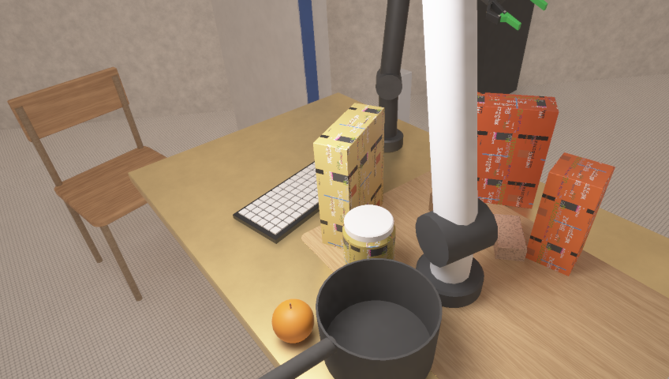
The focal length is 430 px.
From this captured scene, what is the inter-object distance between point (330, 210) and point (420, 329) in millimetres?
248

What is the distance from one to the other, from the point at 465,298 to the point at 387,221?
0.170m

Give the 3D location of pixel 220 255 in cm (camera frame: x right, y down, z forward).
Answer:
(-21.6, 12.5, 80.6)

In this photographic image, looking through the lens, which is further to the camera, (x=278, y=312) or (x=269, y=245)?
(x=269, y=245)

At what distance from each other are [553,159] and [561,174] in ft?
7.212

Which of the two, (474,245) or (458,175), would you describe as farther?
(474,245)

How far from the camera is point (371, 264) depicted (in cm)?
64.8

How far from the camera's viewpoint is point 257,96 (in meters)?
2.341

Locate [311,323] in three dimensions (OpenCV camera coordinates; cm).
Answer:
(-3.4, 19.7, 62.6)

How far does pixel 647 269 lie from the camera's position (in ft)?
2.371

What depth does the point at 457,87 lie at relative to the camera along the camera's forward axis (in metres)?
0.529

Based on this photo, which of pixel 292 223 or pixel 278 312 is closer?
pixel 278 312

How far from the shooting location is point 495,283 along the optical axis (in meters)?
0.716

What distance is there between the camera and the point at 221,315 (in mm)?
1785

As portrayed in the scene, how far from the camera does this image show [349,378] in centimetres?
55.5

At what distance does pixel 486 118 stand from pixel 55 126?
1706 mm

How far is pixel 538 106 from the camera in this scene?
760mm

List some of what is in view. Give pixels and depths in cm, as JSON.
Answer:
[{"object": "box", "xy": [510, 238], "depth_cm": 75.7}, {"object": "keyboard", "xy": [283, 206], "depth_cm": 89.0}, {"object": "jar", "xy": [368, 234], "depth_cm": 65.6}]
